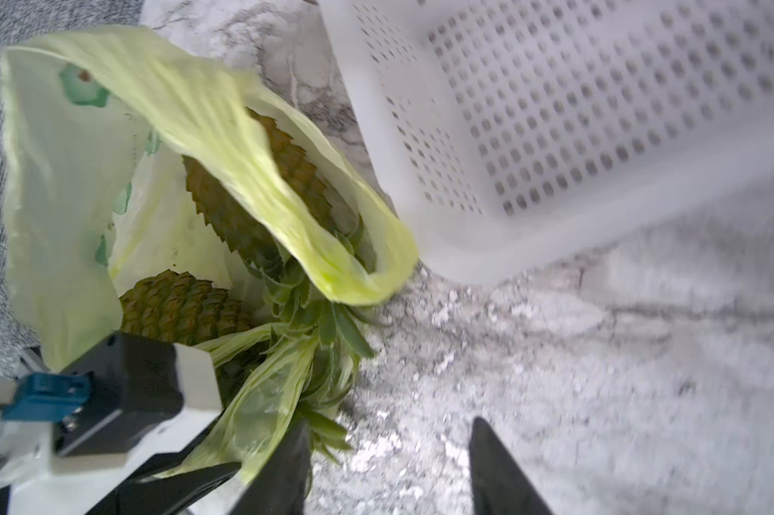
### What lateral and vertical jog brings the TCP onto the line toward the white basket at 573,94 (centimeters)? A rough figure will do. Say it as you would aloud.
thirteen centimetres right / seven centimetres up

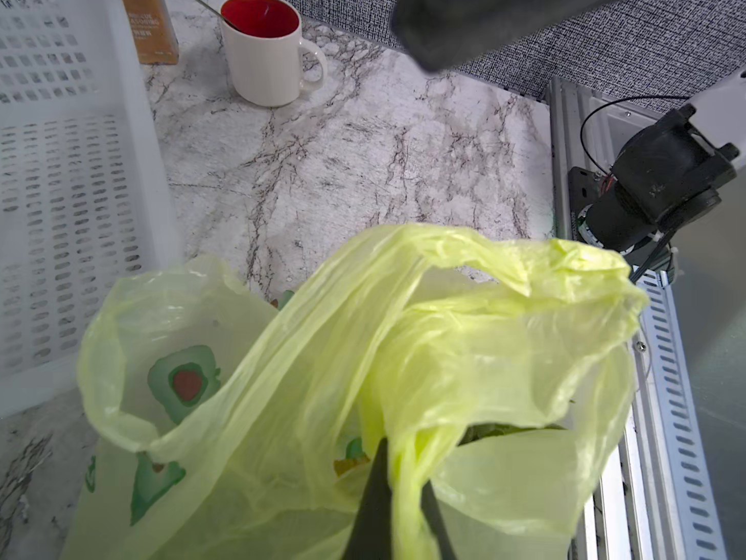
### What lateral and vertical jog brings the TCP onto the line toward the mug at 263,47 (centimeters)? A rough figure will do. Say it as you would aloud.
thirteen centimetres left / eleven centimetres up

